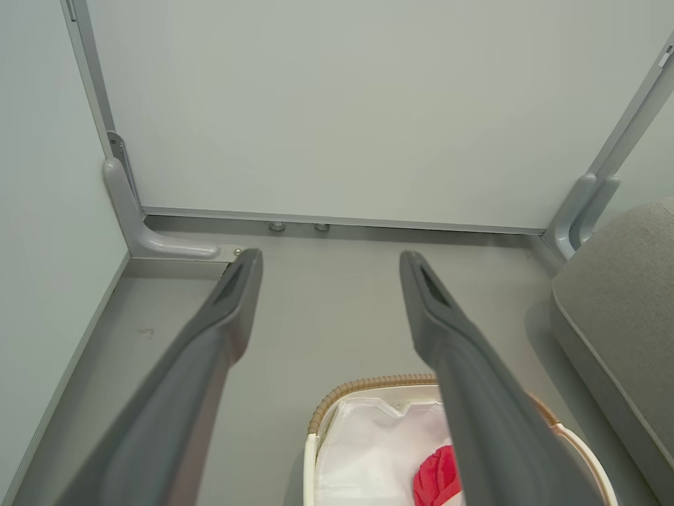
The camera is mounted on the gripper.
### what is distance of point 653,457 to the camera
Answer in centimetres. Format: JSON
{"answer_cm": 45}

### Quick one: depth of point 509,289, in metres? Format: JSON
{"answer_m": 0.78}

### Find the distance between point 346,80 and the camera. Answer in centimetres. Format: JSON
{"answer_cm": 56}

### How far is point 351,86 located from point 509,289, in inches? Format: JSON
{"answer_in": 22}

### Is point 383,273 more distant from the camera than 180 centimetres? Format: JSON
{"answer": false}

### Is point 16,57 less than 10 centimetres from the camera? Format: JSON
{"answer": false}

